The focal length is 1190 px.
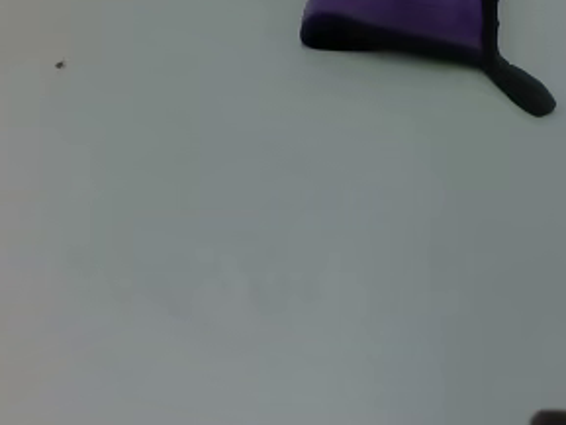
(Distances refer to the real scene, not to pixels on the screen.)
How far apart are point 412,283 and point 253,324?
72 mm

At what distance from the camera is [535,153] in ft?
1.828

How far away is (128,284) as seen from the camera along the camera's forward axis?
531 mm

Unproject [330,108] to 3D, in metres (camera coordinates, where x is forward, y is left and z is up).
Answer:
(0.577, -0.023, 0.051)

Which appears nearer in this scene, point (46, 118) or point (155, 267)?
point (155, 267)

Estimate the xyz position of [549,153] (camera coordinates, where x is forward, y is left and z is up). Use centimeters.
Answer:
(55.7, -12.6, 2.8)

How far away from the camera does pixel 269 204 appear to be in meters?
0.549

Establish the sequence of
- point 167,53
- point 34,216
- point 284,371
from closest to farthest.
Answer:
point 284,371 → point 34,216 → point 167,53

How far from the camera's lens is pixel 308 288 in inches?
20.66

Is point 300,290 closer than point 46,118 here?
Yes

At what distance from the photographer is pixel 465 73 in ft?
1.918

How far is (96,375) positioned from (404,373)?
0.128 metres

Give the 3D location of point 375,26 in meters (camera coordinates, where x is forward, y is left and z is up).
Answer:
(0.584, -0.045, 0.092)

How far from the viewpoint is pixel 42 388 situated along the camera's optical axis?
1.663 feet

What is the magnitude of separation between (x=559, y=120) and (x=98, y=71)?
227 mm

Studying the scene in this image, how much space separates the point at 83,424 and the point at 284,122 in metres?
0.171

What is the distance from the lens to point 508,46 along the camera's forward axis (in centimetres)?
59.3

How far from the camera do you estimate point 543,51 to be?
591 mm

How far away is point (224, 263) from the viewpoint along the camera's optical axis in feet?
1.751

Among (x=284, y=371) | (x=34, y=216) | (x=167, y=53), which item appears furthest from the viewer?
(x=167, y=53)

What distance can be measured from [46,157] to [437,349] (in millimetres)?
206
